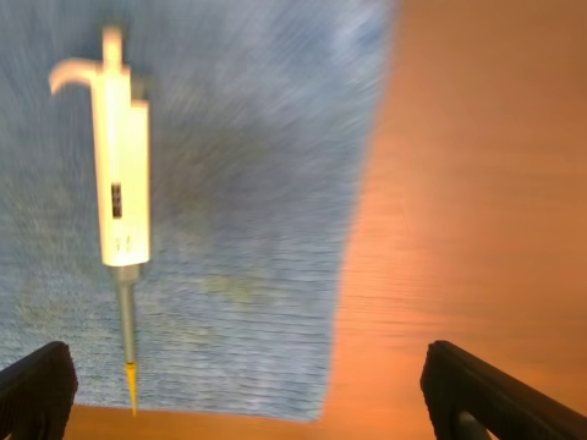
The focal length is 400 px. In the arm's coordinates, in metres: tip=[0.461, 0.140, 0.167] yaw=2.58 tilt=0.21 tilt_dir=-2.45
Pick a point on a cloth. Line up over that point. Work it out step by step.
Cloth: pixel (259, 69)
Spot straight below the gripper: (238, 206)
Error right in the image: about 0.014 m
Error up in the image: about 0.085 m
Image right, in the arm's axes = (cos(yaw), sin(yaw)) = (cos(2.58), sin(2.58)) = (-0.846, 0.533)
Image up, in the arm's axes = (-sin(yaw), cos(yaw)) = (-0.533, -0.846)
Move = error right * image right + error up * image up = 0.014 * (-0.846, 0.533) + 0.085 * (-0.533, -0.846) = (-0.057, -0.064) m
New position = tip + move = (0.461, 0.140) + (-0.057, -0.064) = (0.404, 0.076) m
Length of the move = sqrt((-0.057)^2 + (-0.064)^2) = 0.086 m
Already lined up (within 0.02 m)? 0.086 >= 0.02, so no
